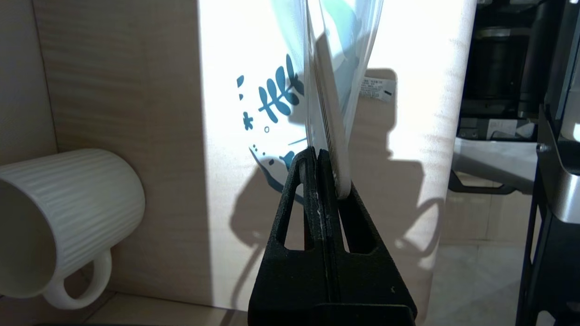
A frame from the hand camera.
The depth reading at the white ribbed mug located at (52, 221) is 7.4 inches.
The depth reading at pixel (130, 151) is 10.9 inches.
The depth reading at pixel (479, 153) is 27.7 inches.
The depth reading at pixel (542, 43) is 14.9 inches.
